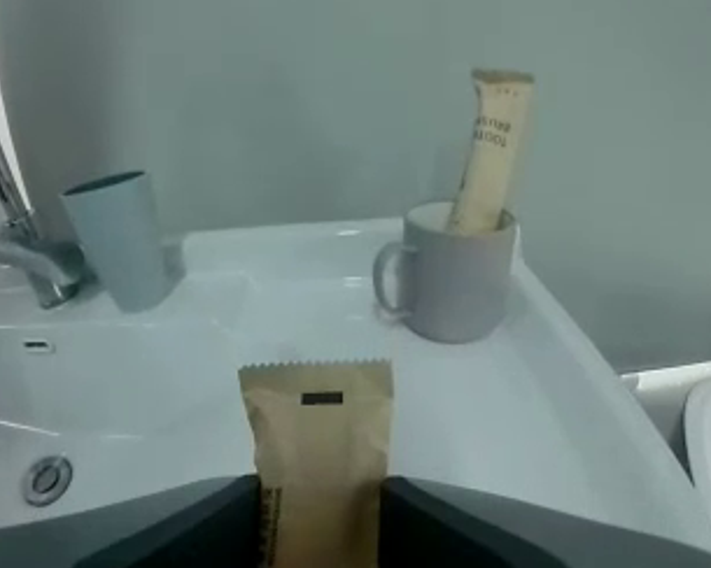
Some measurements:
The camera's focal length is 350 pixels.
Is the camera closer to point 616,261 than to the grey mug at 455,278? -> no
Please report the distance between the lens and the brown paper sleeve at 313,515. (in cm) -> 8.8
Taking depth into account, what's the distance between the grey mug at 455,278 and the brown paper sleeve at 313,515? (in cm) -> 17.7
From where this photo was taken, how far away is point 196,175? (in cm) -> 45.2
